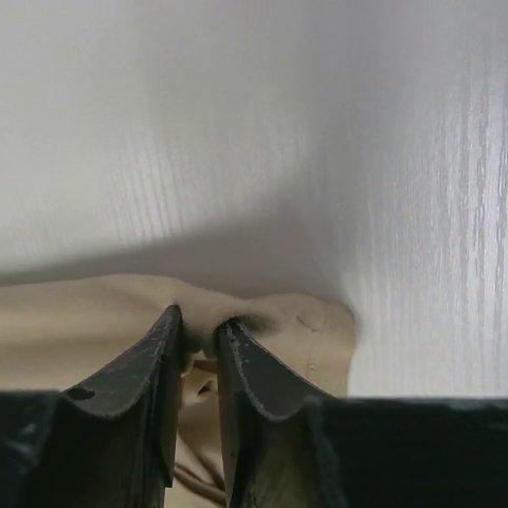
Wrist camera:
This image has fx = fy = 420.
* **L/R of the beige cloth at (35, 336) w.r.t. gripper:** Left
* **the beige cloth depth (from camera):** 19.0 cm
